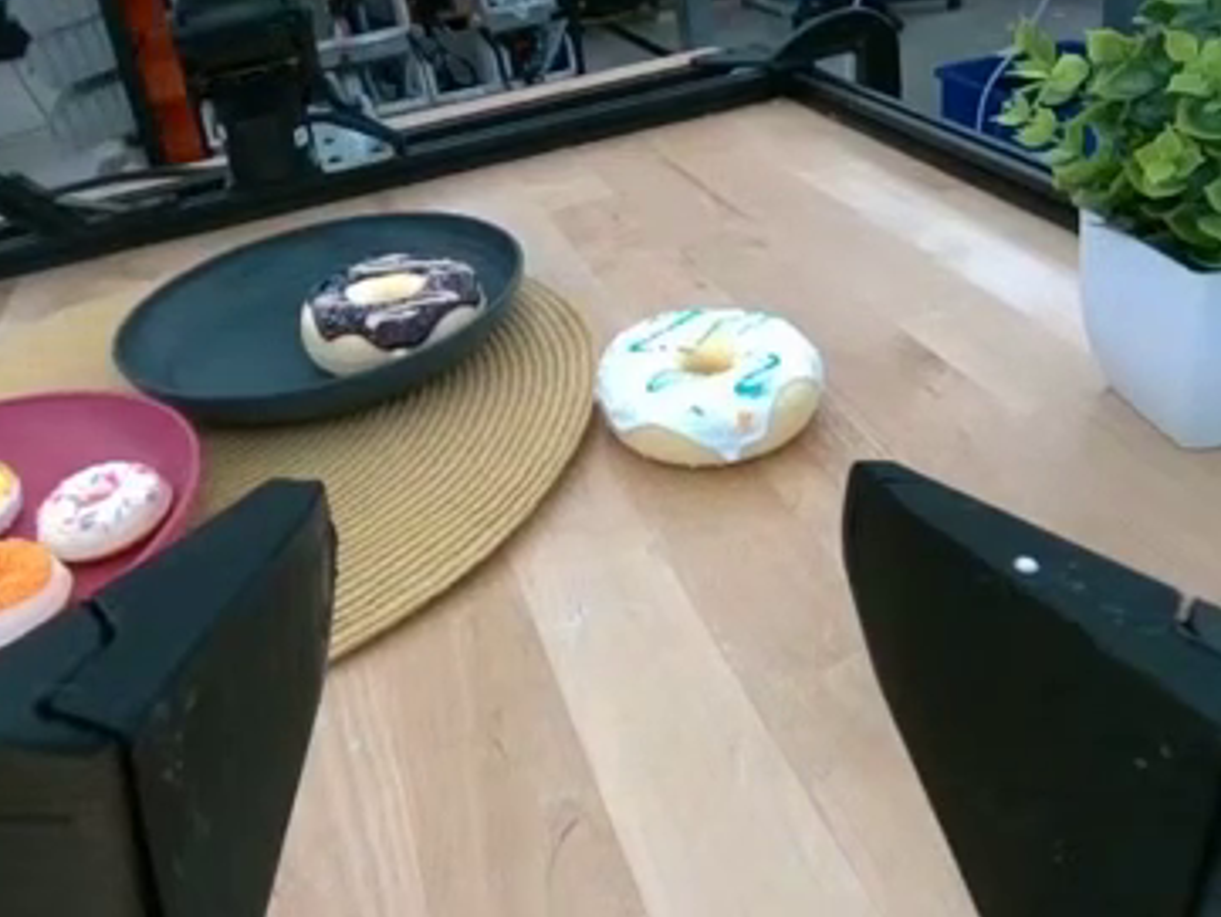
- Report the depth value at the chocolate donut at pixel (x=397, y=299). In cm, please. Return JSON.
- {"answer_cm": 46.9}
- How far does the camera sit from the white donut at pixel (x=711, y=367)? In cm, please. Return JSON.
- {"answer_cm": 39.8}
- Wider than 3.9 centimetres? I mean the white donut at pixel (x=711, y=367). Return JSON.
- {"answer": true}
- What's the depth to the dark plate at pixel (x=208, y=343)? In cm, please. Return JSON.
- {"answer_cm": 54.2}
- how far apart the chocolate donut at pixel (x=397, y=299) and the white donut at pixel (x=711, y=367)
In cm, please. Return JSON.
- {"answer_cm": 14.2}
